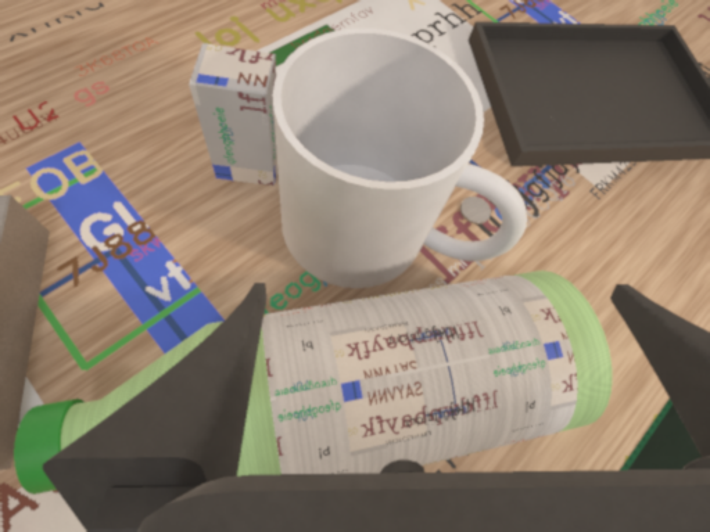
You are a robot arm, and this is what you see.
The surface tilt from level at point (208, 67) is 0°.
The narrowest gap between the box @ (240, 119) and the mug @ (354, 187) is 1.0 cm.
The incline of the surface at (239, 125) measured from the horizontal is 90°.
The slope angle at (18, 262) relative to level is 90°.
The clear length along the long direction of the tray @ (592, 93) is 16.0 cm.
